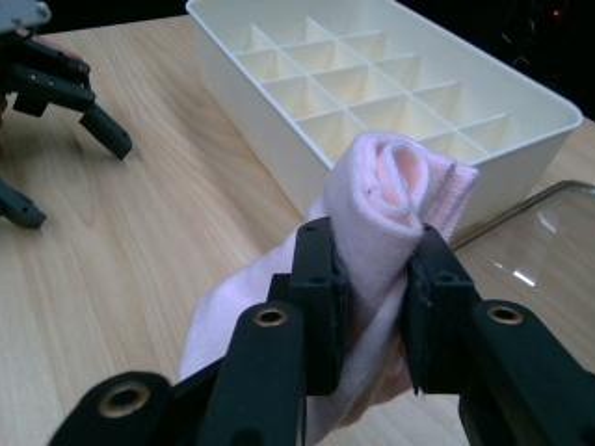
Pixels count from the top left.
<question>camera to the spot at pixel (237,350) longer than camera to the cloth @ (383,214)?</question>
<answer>Nope</answer>
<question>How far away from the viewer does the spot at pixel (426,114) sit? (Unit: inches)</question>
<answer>12.2 in</answer>
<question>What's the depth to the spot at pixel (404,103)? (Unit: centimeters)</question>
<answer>32.8 cm</answer>
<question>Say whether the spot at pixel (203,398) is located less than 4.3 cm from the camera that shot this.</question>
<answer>Nope</answer>
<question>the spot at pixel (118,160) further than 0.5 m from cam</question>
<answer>Nope</answer>
